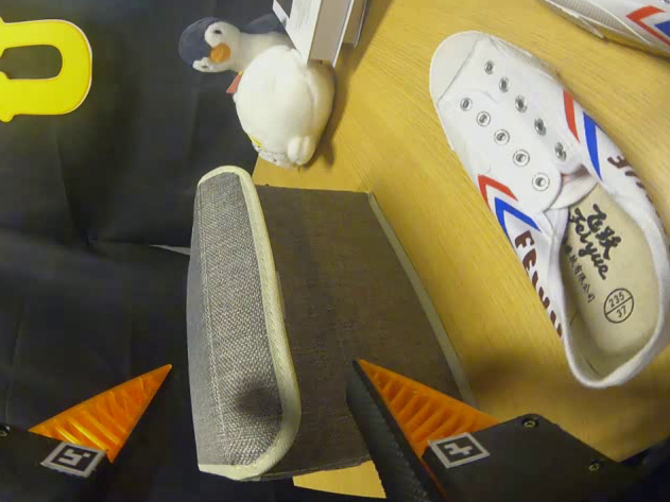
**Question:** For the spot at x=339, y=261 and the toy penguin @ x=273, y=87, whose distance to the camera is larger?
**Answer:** the toy penguin @ x=273, y=87

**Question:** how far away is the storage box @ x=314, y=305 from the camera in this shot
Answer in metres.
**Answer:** 0.231 metres

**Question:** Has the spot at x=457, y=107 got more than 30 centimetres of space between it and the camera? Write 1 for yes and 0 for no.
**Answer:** 0

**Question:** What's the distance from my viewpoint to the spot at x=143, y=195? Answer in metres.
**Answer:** 0.905 metres

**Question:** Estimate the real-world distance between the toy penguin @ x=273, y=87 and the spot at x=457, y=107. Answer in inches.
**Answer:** 11.4 inches

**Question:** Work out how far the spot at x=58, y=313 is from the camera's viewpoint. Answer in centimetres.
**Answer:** 74.5 centimetres

